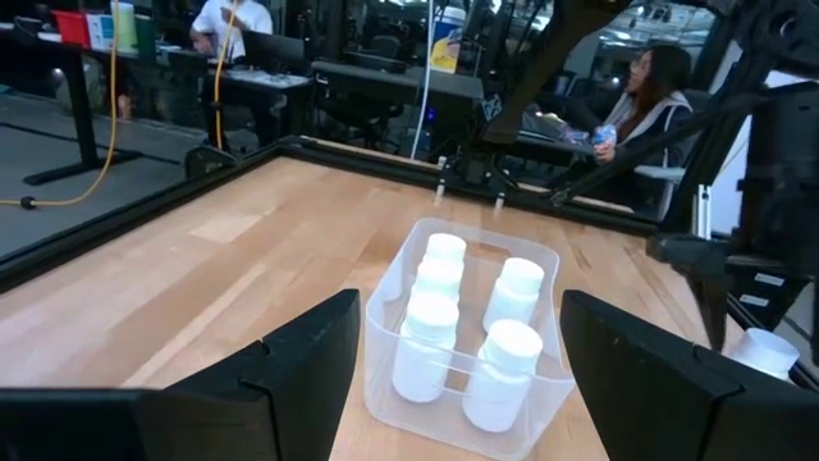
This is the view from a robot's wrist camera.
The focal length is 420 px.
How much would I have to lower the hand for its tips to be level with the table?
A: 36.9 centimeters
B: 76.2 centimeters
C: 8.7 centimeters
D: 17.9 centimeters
D
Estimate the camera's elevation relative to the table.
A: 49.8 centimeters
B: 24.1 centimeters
B
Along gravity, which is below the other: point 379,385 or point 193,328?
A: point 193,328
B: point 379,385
A
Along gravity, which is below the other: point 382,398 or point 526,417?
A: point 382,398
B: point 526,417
A
